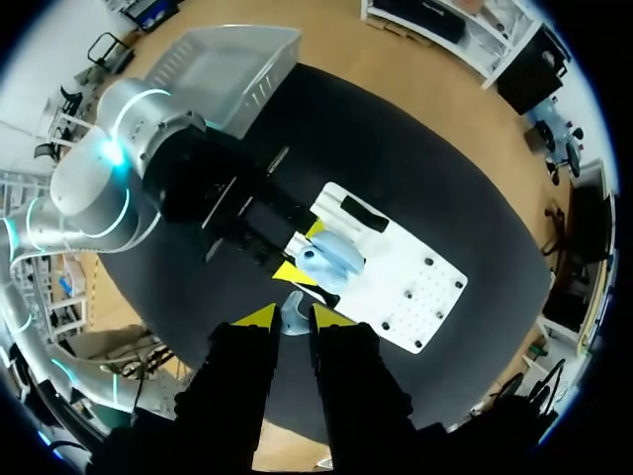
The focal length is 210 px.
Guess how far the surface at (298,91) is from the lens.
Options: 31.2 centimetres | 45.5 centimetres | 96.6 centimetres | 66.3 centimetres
31.2 centimetres
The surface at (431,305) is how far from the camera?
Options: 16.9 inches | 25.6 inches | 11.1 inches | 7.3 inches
11.1 inches
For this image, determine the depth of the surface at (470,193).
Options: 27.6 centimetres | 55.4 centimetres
27.6 centimetres
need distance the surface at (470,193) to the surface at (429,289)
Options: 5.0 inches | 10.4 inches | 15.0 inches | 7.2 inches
7.2 inches
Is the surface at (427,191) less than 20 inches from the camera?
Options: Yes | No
Yes
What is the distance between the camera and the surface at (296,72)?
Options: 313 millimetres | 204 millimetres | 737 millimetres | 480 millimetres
313 millimetres
